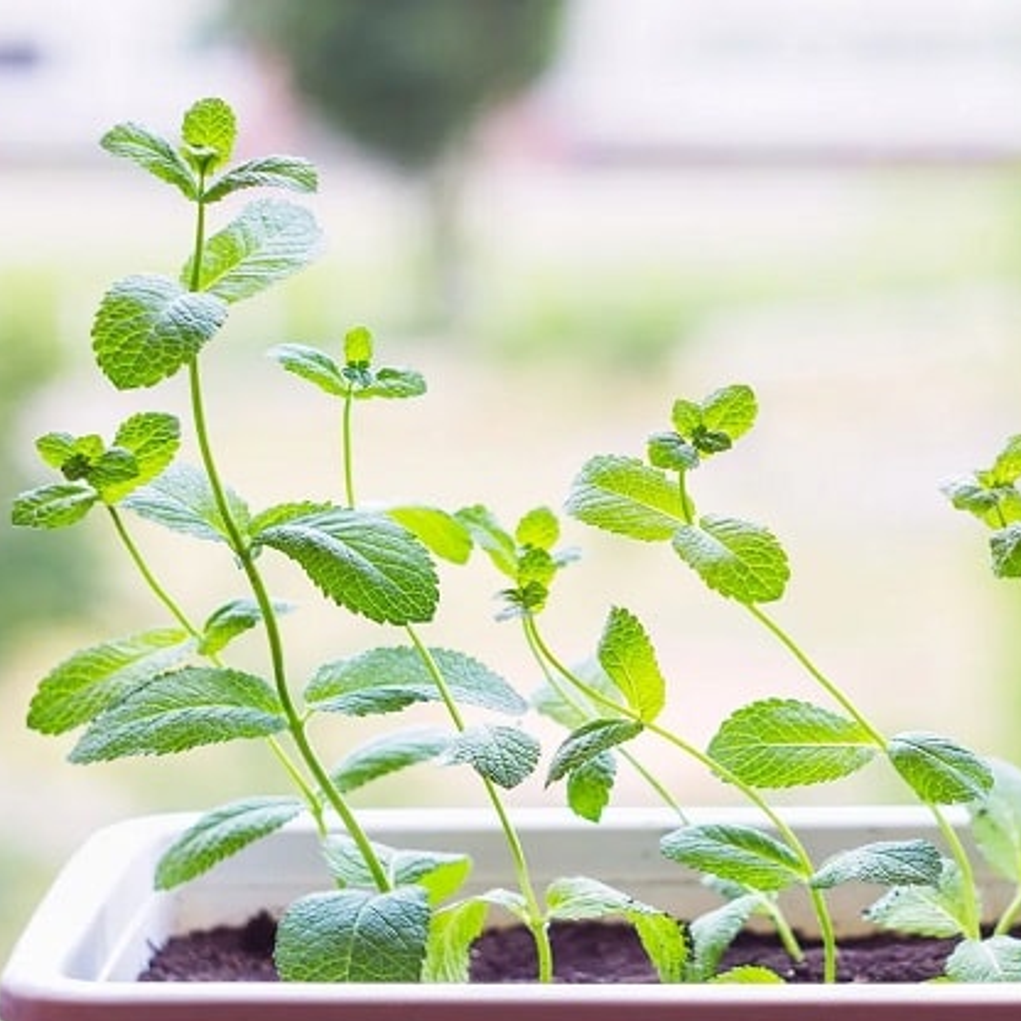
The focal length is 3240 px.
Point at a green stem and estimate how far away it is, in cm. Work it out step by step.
Location: (266, 600)
Endpoints: (202, 177), (379, 889)
Size in pixels = sqrt((379 - 202)**2 + (889 - 177)**2) = 734 px
Actual size ~ 17.6 cm
Distance = focal length * actual size / size in pixels = 3240 * 17.6 / 734 = 77.7 cm
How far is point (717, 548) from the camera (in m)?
0.792
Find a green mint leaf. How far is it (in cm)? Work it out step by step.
Location: (182, 715)
Endpoints: (72, 749), (273, 695)
Size in pixels = sqrt((273 - 72)**2 + (749 - 695)**2) = 208 px
Actual size ~ 5.0 cm
Distance = focal length * actual size / size in pixels = 3240 * 5.0 / 208 = 77.9 cm
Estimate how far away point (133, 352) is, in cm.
74.7
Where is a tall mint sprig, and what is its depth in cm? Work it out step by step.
Location: (204, 504)
Endpoints: (146, 128), (315, 975)
Size in pixels = sqrt((315 - 146)**2 + (975 - 128)**2) = 864 px
Actual size ~ 20.8 cm
Distance = focal length * actual size / size in pixels = 3240 * 20.8 / 864 = 78.0 cm
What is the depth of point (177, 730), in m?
0.775
